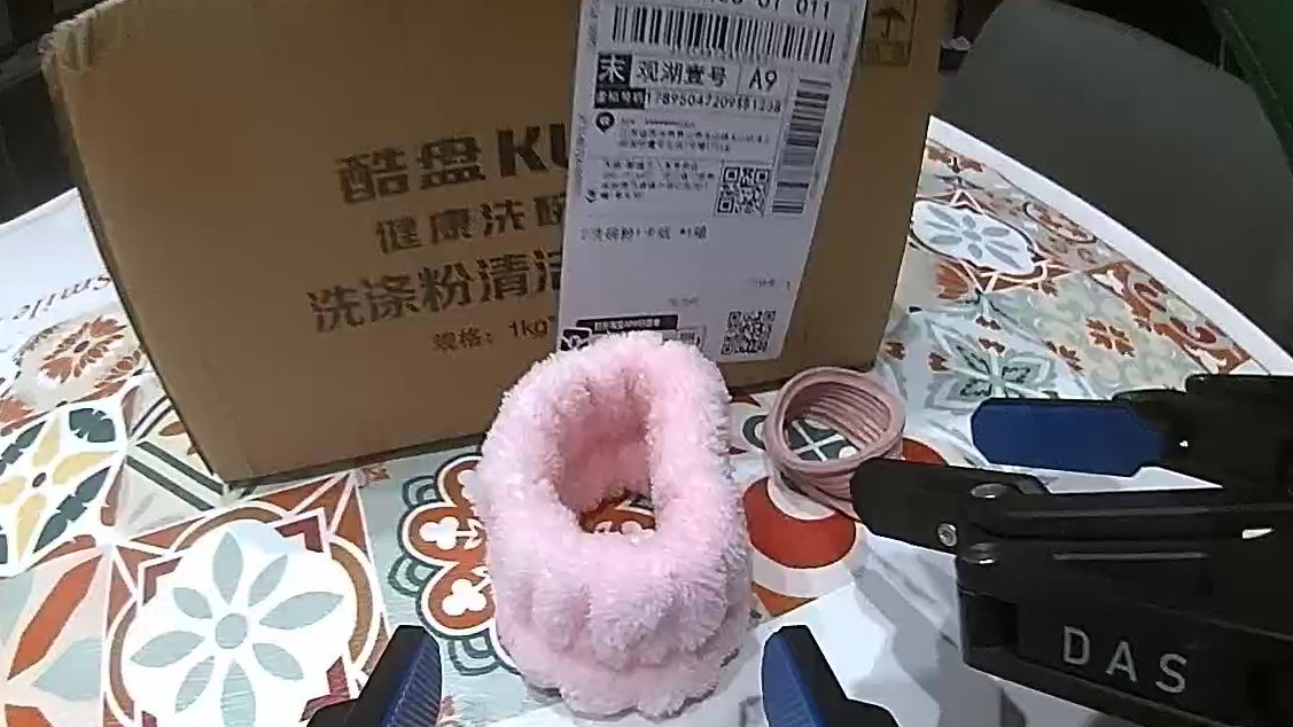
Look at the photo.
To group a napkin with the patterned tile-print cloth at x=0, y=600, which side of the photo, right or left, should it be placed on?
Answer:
left
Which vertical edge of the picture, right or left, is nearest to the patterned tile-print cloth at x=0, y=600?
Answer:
left
